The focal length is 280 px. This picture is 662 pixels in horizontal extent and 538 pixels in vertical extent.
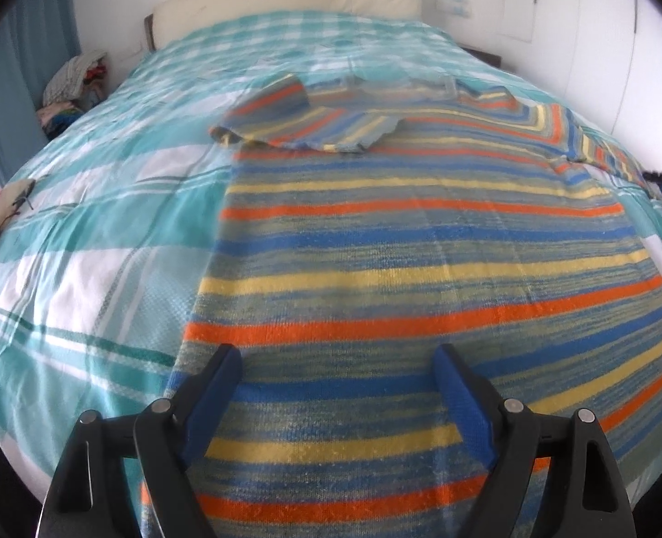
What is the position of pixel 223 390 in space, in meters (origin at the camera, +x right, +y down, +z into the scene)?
(-0.038, 0.042, 0.087)

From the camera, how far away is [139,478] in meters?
0.075

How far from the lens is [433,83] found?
0.340m

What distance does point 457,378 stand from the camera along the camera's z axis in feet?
0.273

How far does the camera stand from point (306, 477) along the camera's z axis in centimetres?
8.1

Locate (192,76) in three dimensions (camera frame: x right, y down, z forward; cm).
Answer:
(-44.8, -62.1, 67.4)

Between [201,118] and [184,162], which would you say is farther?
[201,118]

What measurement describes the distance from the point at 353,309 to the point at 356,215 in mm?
63

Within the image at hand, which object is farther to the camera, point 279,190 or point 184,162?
point 184,162

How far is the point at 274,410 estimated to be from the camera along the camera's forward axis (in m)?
0.097

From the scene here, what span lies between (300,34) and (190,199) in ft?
4.126

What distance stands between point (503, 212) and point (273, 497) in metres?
0.198

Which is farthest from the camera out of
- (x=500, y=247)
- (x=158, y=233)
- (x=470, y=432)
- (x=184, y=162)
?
(x=184, y=162)

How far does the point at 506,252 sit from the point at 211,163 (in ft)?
0.810

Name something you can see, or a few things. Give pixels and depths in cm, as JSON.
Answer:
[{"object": "striped sweater", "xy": [421, 252], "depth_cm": 14.1}]

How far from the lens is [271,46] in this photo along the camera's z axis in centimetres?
89.6

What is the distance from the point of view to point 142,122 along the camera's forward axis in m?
0.364

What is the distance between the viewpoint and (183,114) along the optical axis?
342 mm
